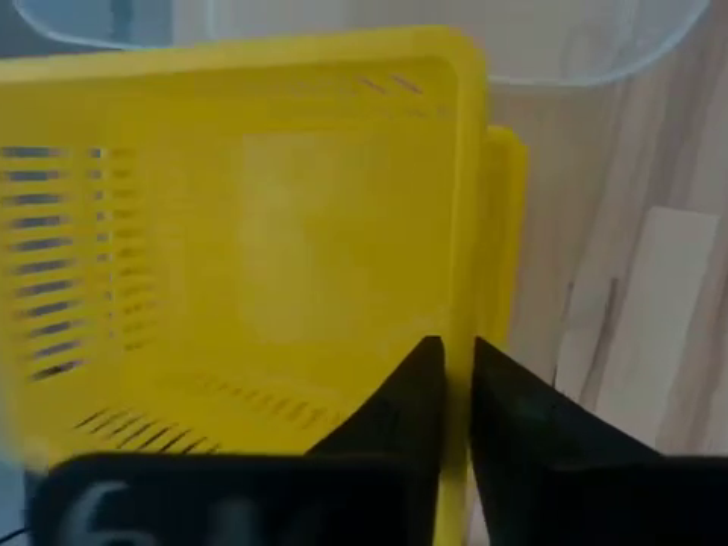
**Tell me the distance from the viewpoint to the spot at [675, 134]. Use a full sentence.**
The depth of the spot at [675, 134] is 11.2 in.

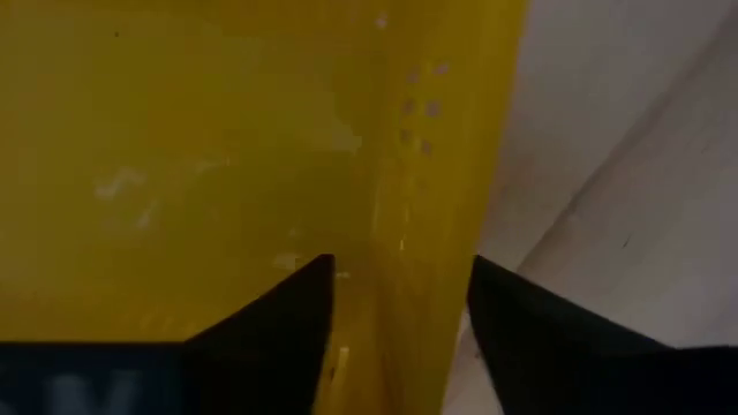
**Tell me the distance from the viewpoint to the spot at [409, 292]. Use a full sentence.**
The depth of the spot at [409, 292] is 3.6 in.

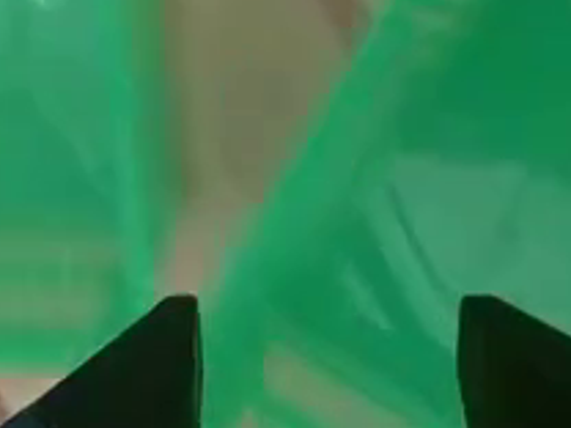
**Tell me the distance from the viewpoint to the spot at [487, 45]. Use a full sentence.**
The depth of the spot at [487, 45] is 7.5 in.

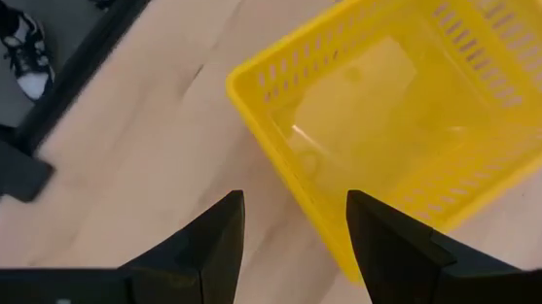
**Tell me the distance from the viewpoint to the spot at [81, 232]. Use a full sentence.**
The depth of the spot at [81, 232] is 7.8 in.

